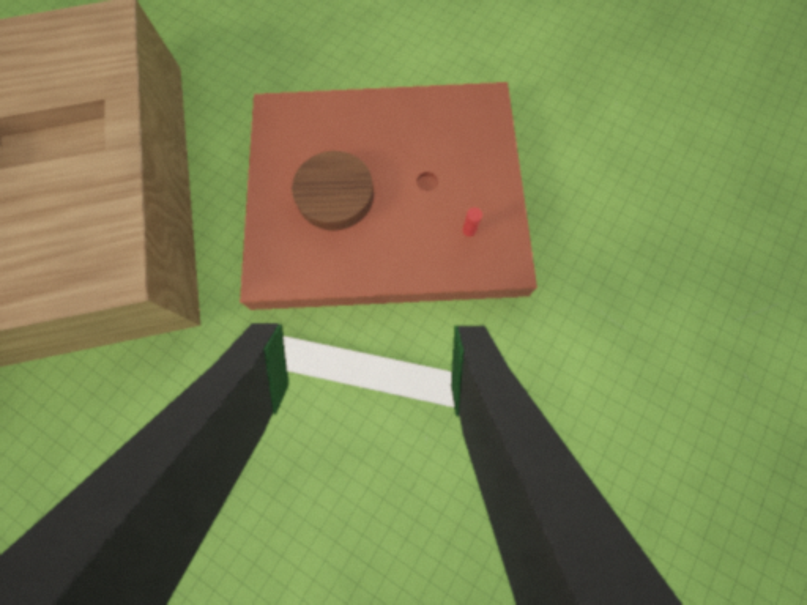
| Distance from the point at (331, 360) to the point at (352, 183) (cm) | 8 |
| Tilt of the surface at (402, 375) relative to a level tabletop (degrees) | 0 |
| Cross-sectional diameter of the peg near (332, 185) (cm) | 4 |
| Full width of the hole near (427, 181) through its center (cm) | 1 |
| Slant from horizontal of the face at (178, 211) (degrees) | 90 |
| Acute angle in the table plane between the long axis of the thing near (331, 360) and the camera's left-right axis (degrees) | 12 |
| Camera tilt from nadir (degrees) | 16 |
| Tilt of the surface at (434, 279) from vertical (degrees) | 90 |
